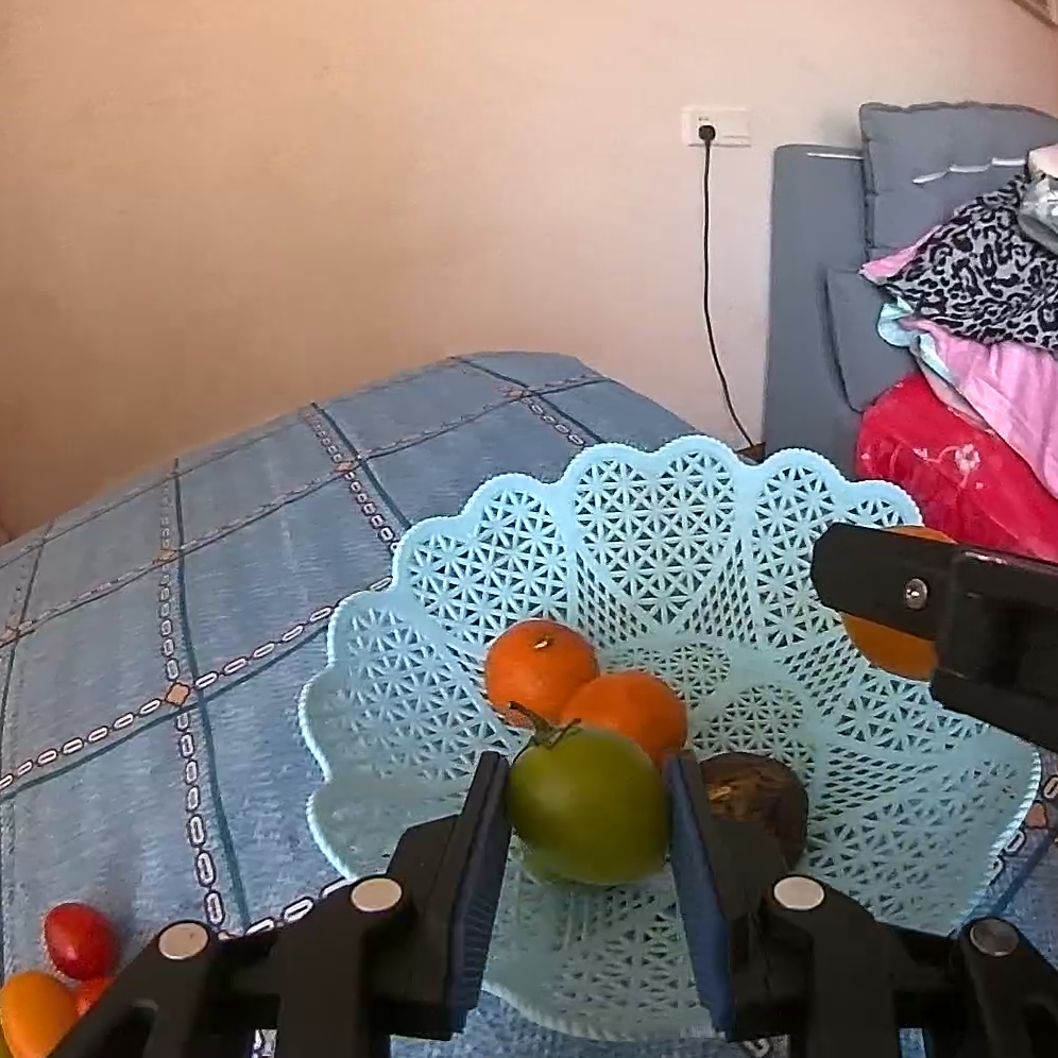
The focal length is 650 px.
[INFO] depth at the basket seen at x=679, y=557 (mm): 261
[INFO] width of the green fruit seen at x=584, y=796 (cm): 2.8
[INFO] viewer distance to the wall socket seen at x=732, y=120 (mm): 1090
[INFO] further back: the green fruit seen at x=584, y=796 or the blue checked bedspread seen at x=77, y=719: blue checked bedspread
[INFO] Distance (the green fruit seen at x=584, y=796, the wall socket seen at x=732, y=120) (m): 1.483
